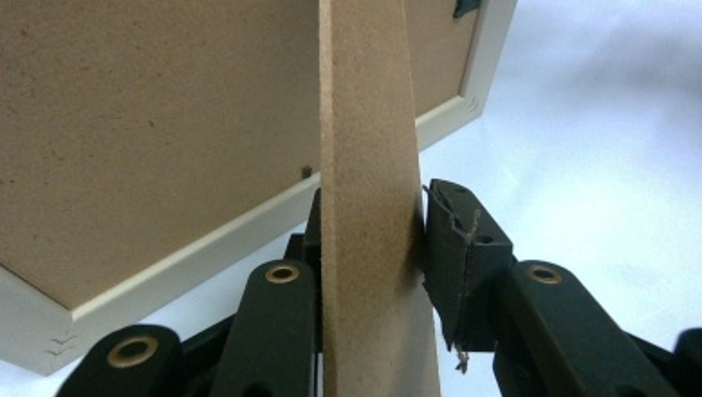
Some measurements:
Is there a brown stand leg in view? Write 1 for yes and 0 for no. 1
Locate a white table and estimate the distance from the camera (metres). x=623, y=120, 0.242 meters
